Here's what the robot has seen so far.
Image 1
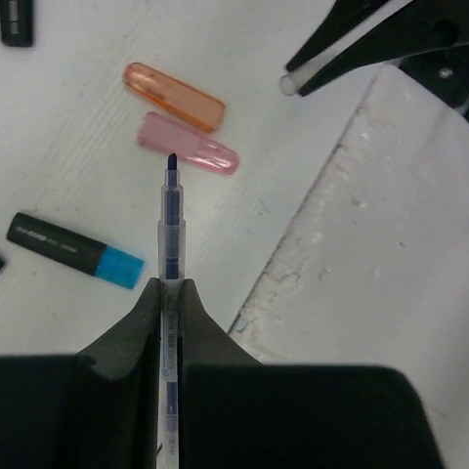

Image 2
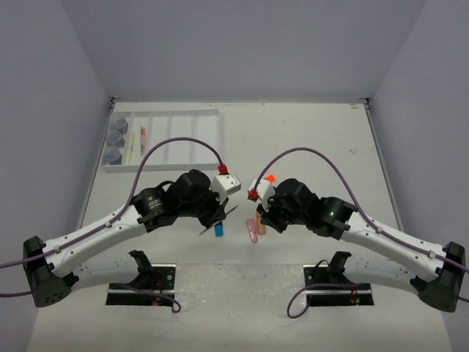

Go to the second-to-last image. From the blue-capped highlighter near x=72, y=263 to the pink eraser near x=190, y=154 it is 124 millimetres.
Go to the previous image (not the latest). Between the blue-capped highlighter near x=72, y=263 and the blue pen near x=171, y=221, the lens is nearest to the blue pen.
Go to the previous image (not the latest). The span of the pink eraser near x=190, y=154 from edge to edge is 27 millimetres.
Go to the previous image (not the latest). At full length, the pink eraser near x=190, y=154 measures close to 83 millimetres.
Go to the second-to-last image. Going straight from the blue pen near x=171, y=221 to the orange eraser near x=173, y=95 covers 196 millimetres.
